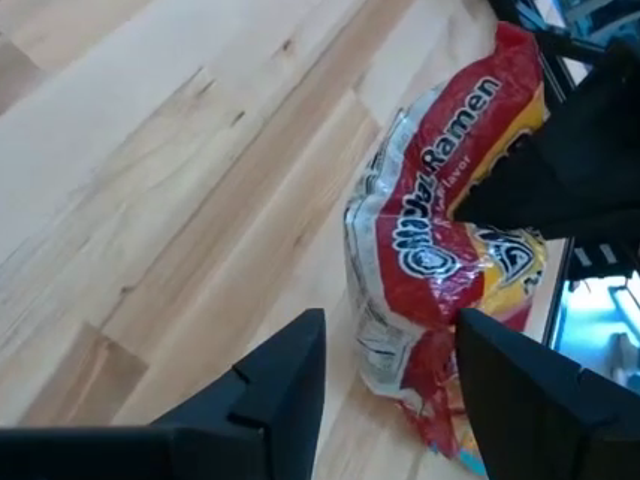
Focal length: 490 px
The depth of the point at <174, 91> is two hundred ninety-four millimetres.
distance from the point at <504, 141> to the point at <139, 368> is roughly two hundred seven millimetres
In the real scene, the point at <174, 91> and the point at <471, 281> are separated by two hundred twenty-two millimetres, point to point.
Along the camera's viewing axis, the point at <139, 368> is two hundred fifty-four millimetres out.
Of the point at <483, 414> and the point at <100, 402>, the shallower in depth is the point at <483, 414>.
